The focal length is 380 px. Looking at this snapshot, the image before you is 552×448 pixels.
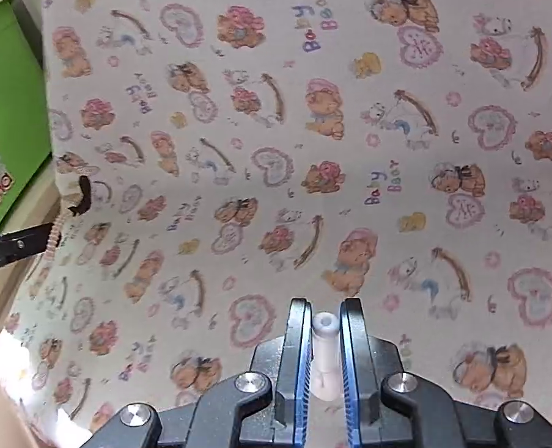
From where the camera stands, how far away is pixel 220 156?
0.311m

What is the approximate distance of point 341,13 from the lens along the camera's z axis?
7.16 inches

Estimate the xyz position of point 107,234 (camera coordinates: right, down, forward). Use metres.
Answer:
(-0.169, 0.011, 0.348)

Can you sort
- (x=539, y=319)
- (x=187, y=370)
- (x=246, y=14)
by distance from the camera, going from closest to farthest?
(x=539, y=319), (x=246, y=14), (x=187, y=370)

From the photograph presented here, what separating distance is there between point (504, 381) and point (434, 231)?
4.01 inches

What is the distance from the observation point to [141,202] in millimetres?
356

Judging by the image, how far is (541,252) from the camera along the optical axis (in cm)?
17.4

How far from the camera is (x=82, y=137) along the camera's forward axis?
1.016 feet

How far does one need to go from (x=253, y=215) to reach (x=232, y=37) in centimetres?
13.1

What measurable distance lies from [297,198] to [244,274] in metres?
0.071

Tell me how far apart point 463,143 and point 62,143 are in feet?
1.119

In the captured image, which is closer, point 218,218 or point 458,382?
point 458,382

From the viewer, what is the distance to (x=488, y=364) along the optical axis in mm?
153

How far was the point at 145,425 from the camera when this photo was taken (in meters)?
0.063

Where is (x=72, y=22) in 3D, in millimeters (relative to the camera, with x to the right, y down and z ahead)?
(-164, -152, 230)

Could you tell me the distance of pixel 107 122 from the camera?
302 millimetres

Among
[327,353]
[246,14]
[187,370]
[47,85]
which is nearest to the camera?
[327,353]

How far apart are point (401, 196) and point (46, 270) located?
36.5 centimetres

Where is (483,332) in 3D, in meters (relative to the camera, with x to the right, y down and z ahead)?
(0.104, 0.057, 0.165)

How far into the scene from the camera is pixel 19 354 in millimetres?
292

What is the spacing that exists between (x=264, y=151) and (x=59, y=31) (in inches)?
7.84

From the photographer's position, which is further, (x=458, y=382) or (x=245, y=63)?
(x=245, y=63)
